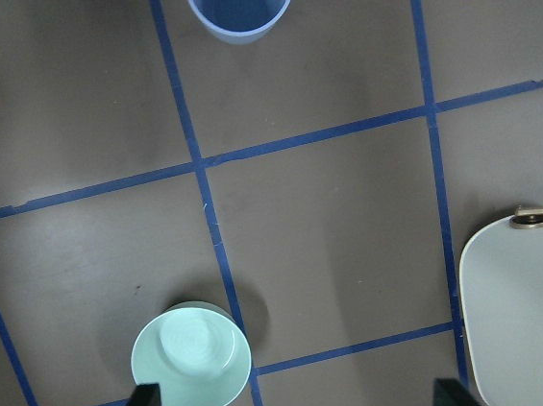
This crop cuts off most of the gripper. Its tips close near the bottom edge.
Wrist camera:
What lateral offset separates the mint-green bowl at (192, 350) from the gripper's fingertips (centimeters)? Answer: Left: 8.8 centimeters
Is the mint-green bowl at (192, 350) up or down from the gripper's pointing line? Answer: Down
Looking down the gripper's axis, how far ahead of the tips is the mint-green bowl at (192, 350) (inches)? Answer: 12.4 inches
